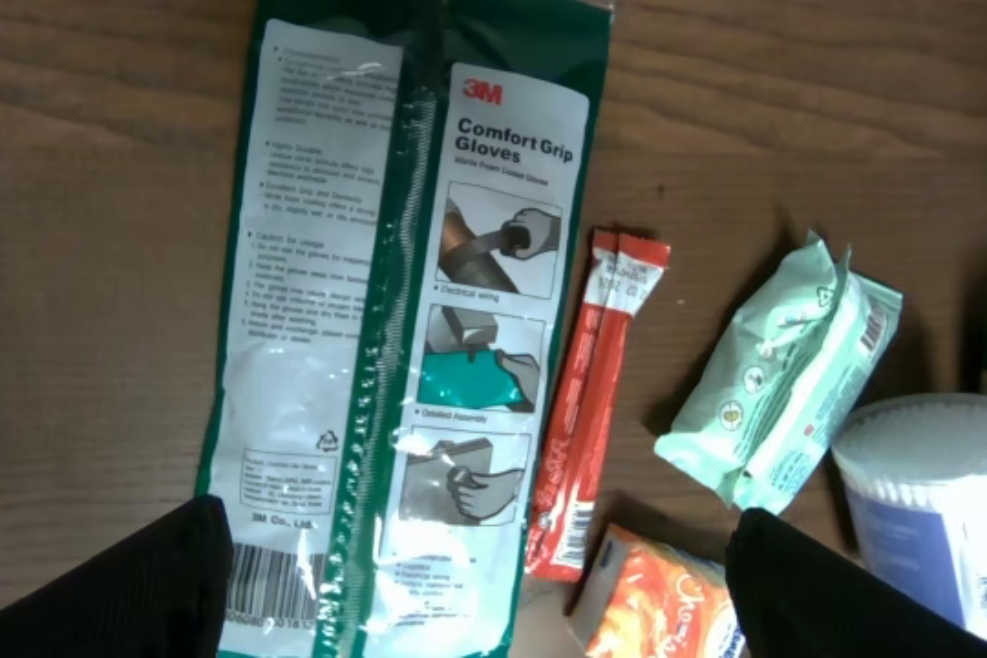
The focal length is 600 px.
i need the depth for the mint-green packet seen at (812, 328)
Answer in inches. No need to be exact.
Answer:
About 10 inches.
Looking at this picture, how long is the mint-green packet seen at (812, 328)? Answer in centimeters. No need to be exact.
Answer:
It's about 12 centimeters long.
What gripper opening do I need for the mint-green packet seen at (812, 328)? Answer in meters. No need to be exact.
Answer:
Approximately 0.07 meters.
